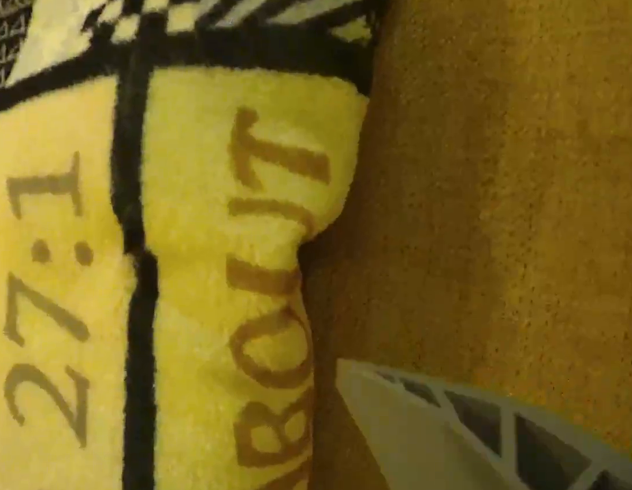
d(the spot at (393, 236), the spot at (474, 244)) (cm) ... 2.5
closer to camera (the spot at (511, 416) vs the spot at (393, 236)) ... spot at (511, 416)
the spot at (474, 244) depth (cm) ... 17.8
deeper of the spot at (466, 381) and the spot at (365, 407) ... spot at (466, 381)
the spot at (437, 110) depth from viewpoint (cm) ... 18.5
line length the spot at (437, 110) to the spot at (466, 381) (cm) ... 8.2
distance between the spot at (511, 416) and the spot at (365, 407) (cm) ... 2.8
